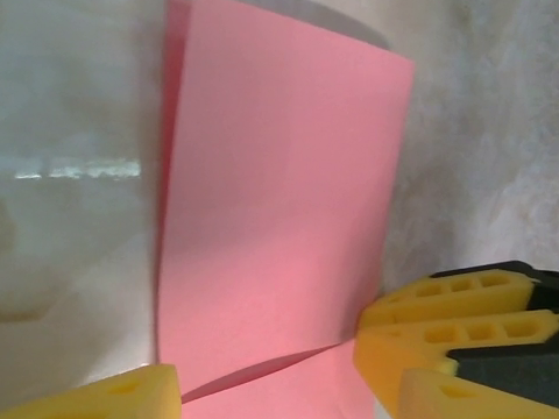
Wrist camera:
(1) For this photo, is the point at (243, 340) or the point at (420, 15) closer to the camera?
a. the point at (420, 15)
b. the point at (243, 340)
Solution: b
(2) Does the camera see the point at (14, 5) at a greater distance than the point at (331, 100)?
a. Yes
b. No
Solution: b
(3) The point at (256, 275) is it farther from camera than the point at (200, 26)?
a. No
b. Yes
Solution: b
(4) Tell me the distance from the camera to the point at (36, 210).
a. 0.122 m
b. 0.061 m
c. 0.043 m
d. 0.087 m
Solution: d
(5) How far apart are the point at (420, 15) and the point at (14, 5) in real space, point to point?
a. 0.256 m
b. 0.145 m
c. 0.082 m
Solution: b
